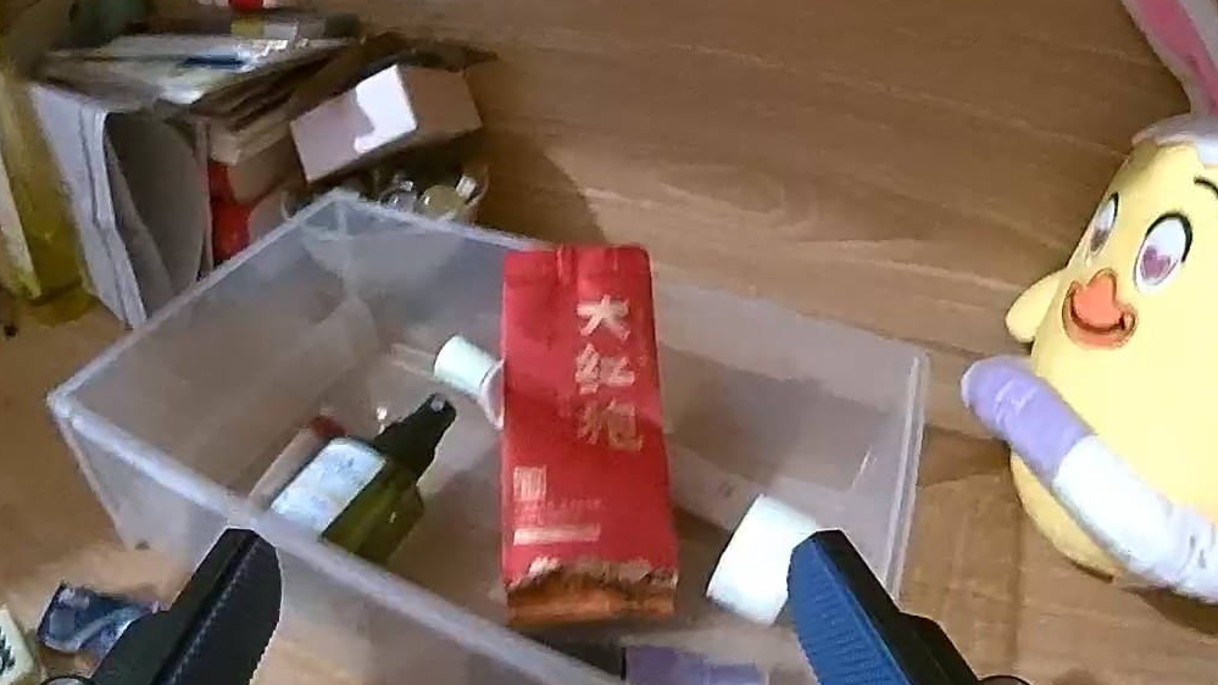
If a cloth is pulled across the picture starting from the left edge, which gets covered first: the red packet @ (587, 482) or the yellow bunny-eared plush @ (1175, 300)?
a) the red packet
b) the yellow bunny-eared plush
=> a)
With y pointing up, when moving the mouse from the red packet @ (587, 482) to the yellow bunny-eared plush @ (1175, 300), is the vertical offset negative or positive?
a) negative
b) positive
=> b)
Using screen coordinates where y increases downward, is the dy needed to move a cursor from the red packet @ (587, 482) to the yellow bunny-eared plush @ (1175, 300) positive or negative?
a) positive
b) negative
=> b)
Measured horizontally, which side edge of the photo is a shorter distance from the yellow bunny-eared plush @ (1175, 300): right or left?
a) left
b) right
=> b)
